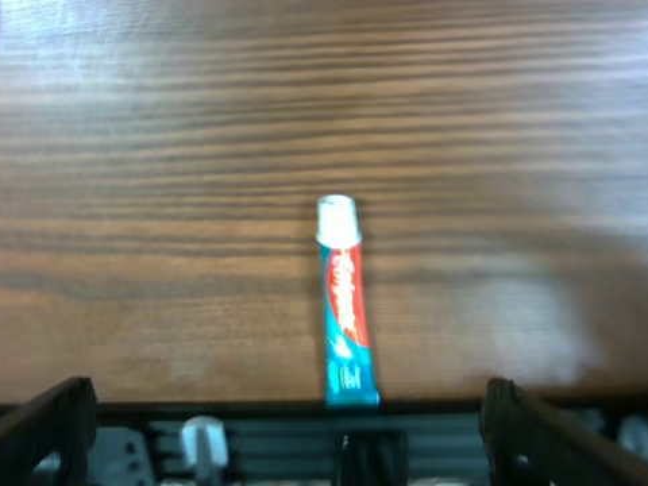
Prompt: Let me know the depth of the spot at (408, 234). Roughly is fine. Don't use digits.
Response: Twenty-five centimetres

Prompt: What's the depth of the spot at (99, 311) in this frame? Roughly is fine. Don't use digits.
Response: Twenty-seven centimetres

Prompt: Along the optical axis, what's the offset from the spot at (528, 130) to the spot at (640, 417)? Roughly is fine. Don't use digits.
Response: Four centimetres

